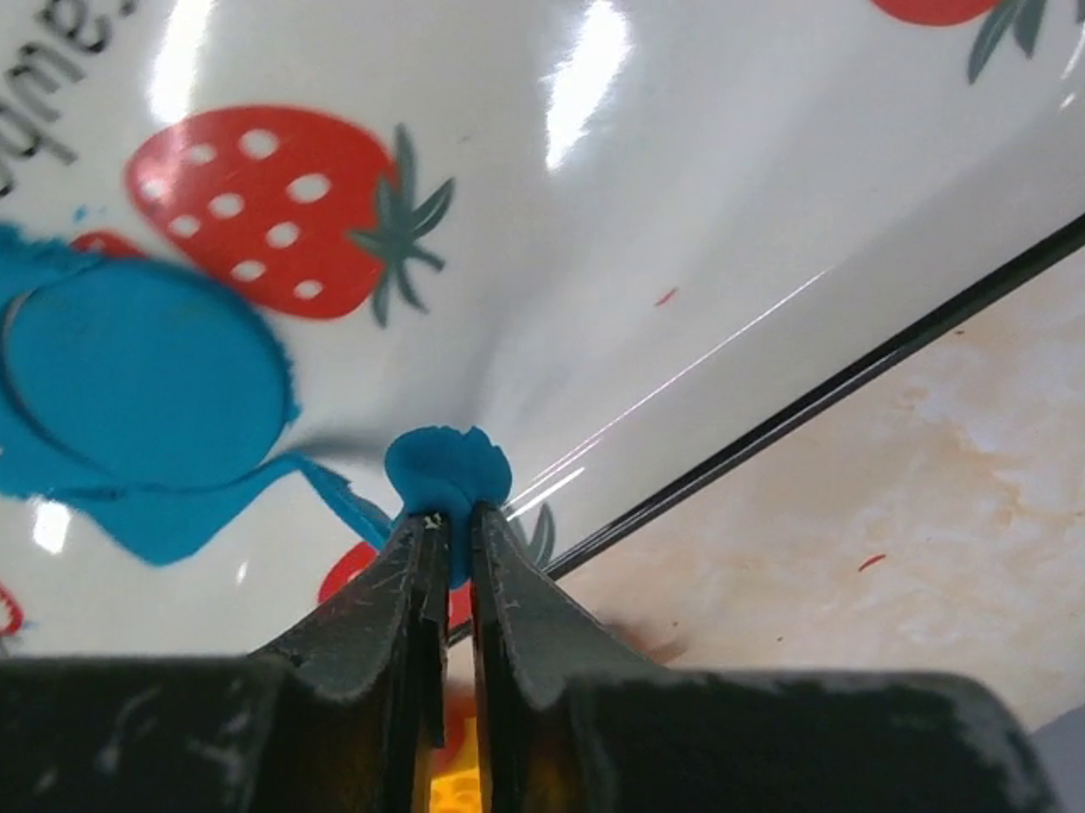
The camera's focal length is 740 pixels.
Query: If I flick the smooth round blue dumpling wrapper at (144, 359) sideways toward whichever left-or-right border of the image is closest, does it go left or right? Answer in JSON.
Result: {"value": "left"}
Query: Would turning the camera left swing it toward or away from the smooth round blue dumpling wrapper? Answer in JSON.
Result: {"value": "toward"}
